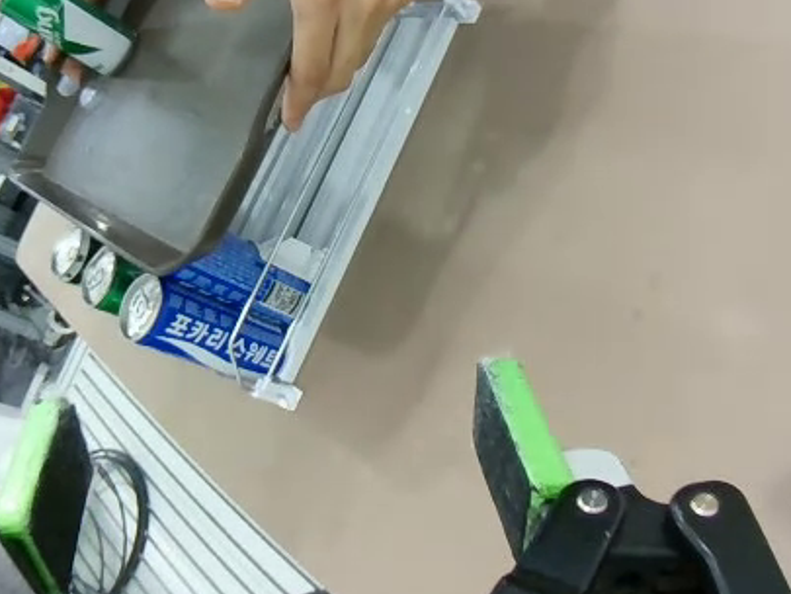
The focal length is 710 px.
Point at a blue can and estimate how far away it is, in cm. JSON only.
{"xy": [166, 317], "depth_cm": 49.4}
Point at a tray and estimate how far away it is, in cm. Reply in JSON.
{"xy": [149, 161], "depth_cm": 55.4}
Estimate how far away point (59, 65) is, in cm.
65.3
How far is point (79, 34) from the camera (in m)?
0.600
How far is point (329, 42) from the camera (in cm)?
38.7
